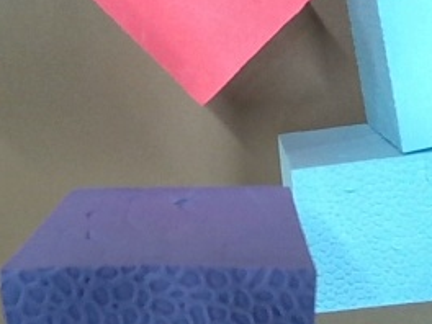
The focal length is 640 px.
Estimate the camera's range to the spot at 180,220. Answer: 148 mm or so.
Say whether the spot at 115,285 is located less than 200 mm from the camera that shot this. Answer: Yes
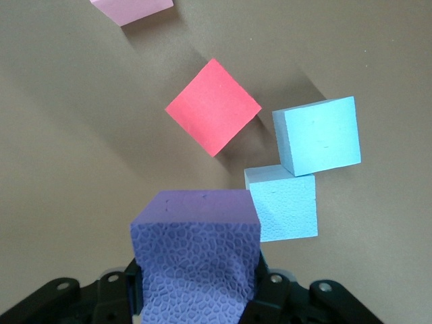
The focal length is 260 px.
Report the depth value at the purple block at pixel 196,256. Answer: 125 mm.
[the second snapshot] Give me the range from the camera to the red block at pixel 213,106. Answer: I'd estimate 227 mm.
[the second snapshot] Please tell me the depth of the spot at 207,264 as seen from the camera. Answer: Around 125 mm.
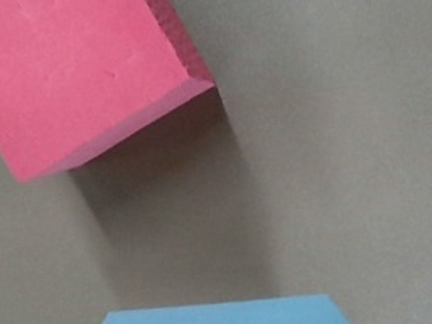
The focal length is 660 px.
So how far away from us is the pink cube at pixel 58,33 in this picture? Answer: Depth: 197 mm.
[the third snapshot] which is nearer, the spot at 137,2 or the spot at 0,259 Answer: The nearer one is the spot at 137,2.
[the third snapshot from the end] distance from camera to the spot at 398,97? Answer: Around 231 mm.
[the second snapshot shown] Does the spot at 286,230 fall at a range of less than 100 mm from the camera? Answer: No
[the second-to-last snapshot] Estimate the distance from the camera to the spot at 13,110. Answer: I'd estimate 291 mm.
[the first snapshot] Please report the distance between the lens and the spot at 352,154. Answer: Approximately 248 mm.
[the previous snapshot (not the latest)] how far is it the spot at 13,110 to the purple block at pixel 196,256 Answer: Close to 294 mm.
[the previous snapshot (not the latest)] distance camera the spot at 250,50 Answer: Estimated at 274 mm.
